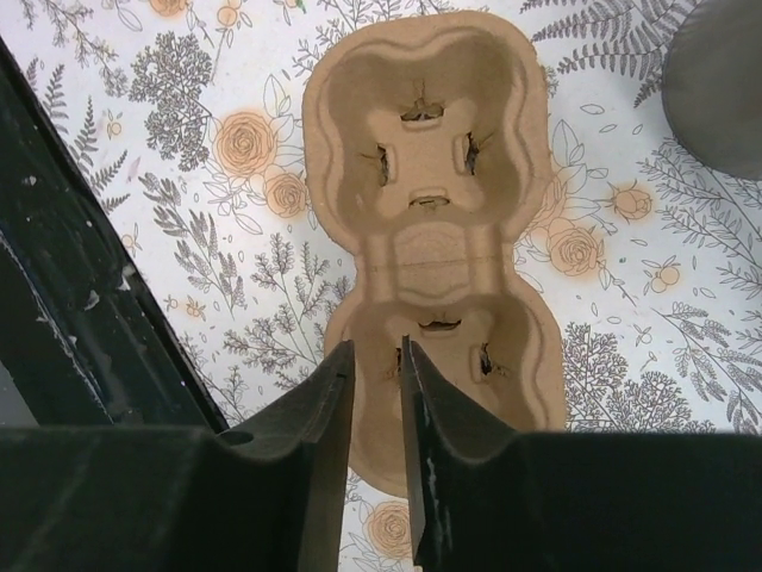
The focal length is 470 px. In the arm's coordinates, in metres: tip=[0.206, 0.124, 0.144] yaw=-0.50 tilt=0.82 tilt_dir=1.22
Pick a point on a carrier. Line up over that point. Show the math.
Carrier: pixel (436, 216)
Spot straight below the gripper: (404, 320)
Gap right in the image ≈ 0.016 m
Gap up in the image ≈ 0.048 m
Image right, in the arm's axes = (cos(yaw), sin(yaw)) = (cos(-0.50), sin(-0.50)) = (0.878, -0.479)
Image up, in the arm's axes = (-sin(yaw), cos(yaw)) = (0.479, 0.878)
Move = gap right × image right + gap up × image up = 0.016 × (0.878, -0.479) + 0.048 × (0.479, 0.878) = (0.037, 0.034) m
Goal = tip + move = (0.206, 0.124) + (0.037, 0.034) = (0.243, 0.158) m
Distance to move = √(0.037² + 0.034²) = 0.050 m
Already lined up (within 0.02 m)? 0.050 ≥ 0.02, so no
